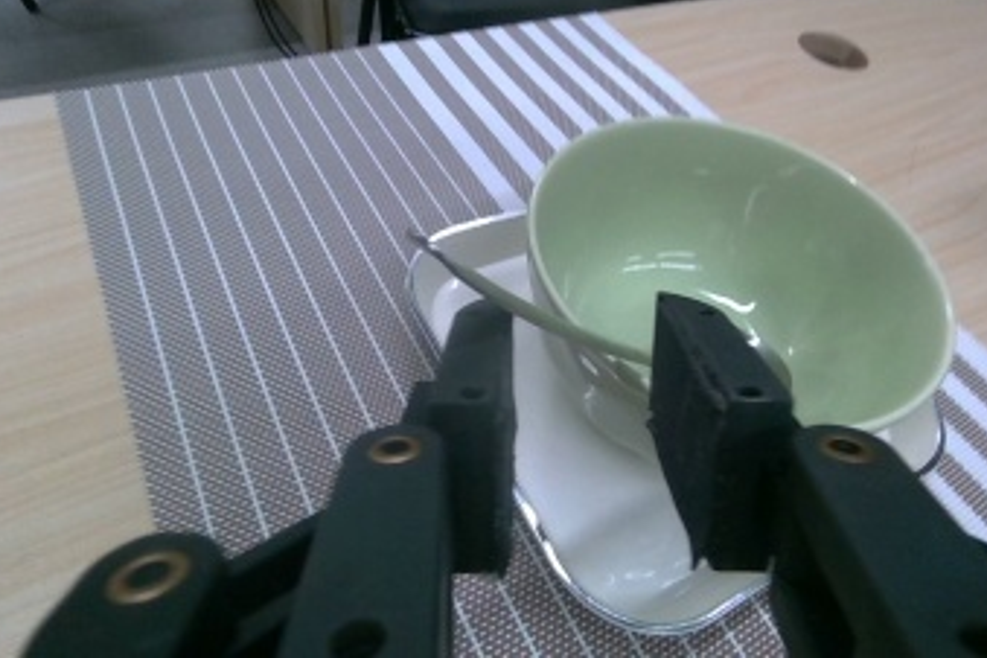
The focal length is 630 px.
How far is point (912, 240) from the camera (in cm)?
19.2
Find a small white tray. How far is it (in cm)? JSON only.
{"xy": [589, 487], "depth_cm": 19.8}
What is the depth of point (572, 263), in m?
0.211
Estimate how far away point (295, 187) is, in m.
0.265
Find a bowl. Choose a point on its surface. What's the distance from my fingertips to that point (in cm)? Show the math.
Where the fingertips would meet: at (579, 349), depth ≈ 11.4 cm
Bowl: at (688, 208), depth ≈ 23.0 cm
Forward = object depth − fingertip depth = 23.0 − 11.4 = 11.6 cm
Right of the fingertips ≈ 5.0 cm
Down from the fingertips ≈ -4.4 cm
Total distance = √(forward² + right² + down²) = √(11.6² + 5.0² + (-4.4)²) = 13.4 cm
